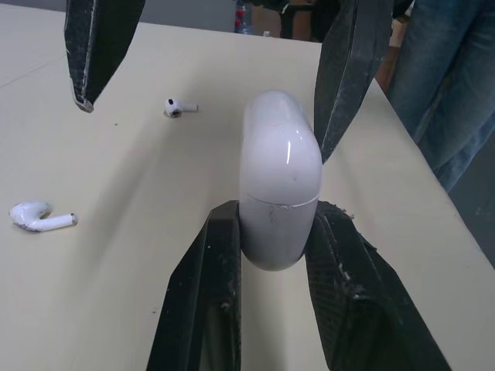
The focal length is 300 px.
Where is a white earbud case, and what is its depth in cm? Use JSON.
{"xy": [280, 175], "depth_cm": 6.8}
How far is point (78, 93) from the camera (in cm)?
8.7
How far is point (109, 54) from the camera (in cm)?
9.2
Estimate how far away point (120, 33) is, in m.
0.10
